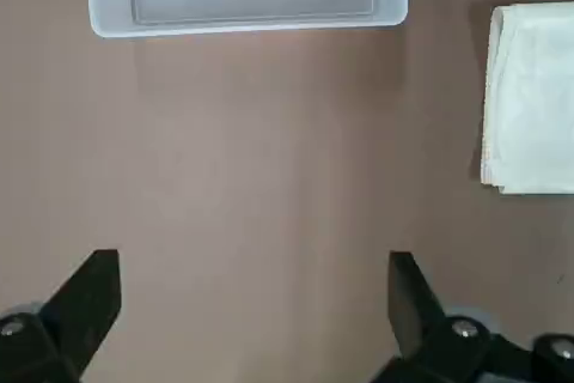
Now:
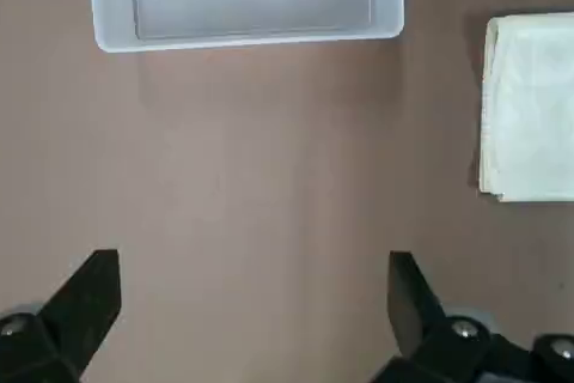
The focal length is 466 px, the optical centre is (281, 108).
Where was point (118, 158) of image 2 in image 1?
[115, 146]
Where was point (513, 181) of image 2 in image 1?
[515, 172]
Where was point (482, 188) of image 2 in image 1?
[483, 180]
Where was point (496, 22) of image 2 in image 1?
[501, 11]
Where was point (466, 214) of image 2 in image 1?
[467, 206]
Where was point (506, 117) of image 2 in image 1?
[509, 108]
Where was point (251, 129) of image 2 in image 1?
[250, 118]
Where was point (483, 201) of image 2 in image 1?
[484, 193]
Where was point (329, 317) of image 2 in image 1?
[327, 308]
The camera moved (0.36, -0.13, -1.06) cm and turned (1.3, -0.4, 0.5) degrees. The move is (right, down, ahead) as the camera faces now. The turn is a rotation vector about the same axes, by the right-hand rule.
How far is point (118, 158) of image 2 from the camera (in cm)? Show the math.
Match in image 1: (115, 146)
Lens distortion: small
With the camera's turn undone = (115, 146) rotated by (-1.3, 0.4, -0.5) degrees = (119, 158)
Disparity in x = 119 - 118 = 1 px, too small to triangulate
Depth by eye ~ 60.3 cm
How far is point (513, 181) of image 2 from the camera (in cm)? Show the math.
Match in image 1: (515, 172)
Lens distortion: small
With the camera's turn undone = (515, 172) rotated by (-1.3, 0.4, -0.5) degrees = (520, 181)
Disparity in x = 520 - 513 = 7 px, too small to triangulate
Depth by eye ~ 59.2 cm
